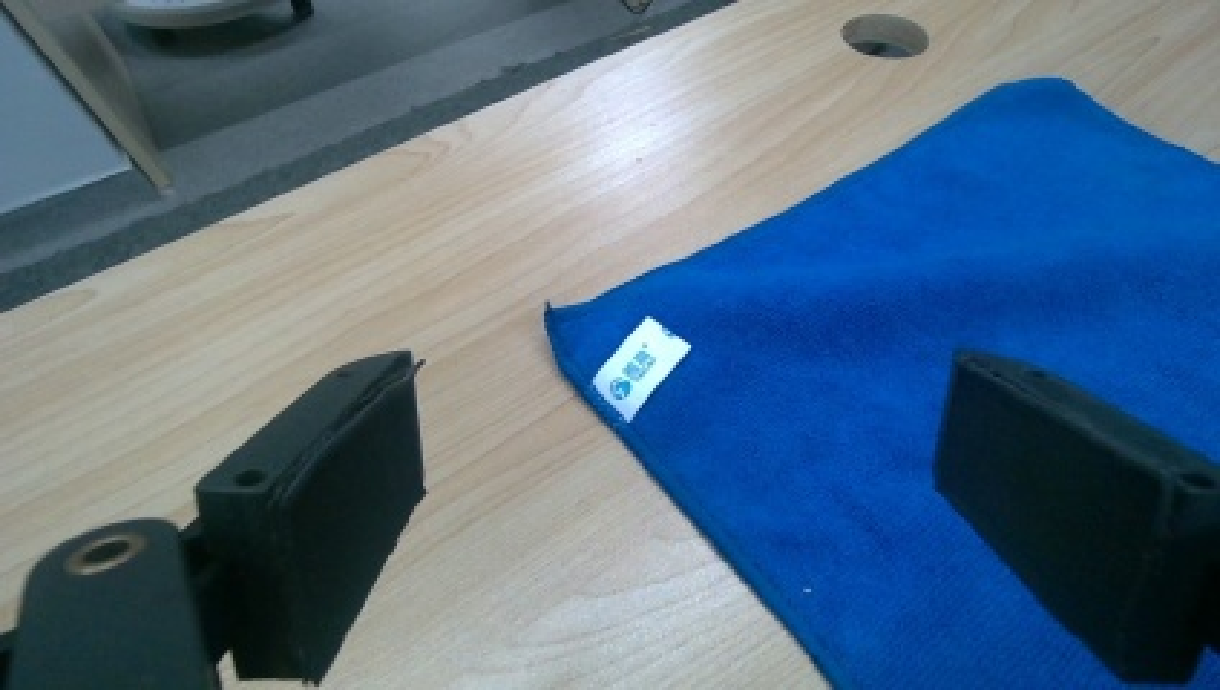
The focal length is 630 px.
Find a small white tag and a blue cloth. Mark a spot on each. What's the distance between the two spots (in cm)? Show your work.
Small white tag: pixel (648, 352), depth ≈ 22.8 cm
Blue cloth: pixel (1020, 240), depth ≈ 26.1 cm
Difference in the image plane ≈ 16.5 cm
Depth difference = 26.1 − 22.8 = 3.3 cm
Straight-line distance = √(difference in the image plane² + depth difference²) = √(16.5² + 3.3²) = 16.8 cm
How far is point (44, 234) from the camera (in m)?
1.14
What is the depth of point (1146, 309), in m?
0.24
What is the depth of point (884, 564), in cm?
18.8
